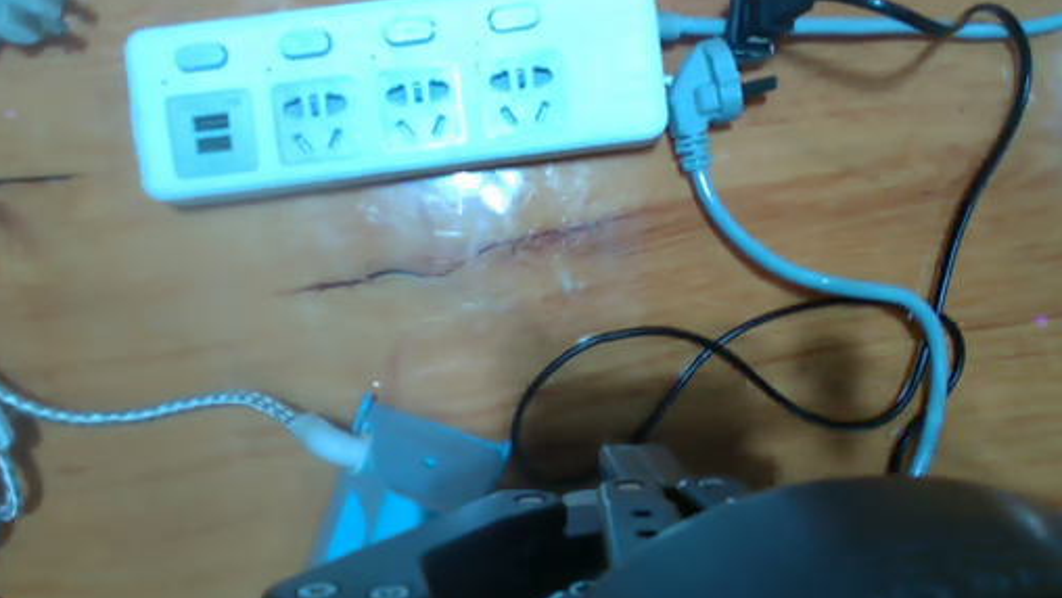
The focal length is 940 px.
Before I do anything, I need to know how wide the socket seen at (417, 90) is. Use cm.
The true width of the socket seen at (417, 90) is 3.2 centimetres.
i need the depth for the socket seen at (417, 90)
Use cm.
From where the picture was taken, the socket seen at (417, 90) is about 37.9 centimetres away.
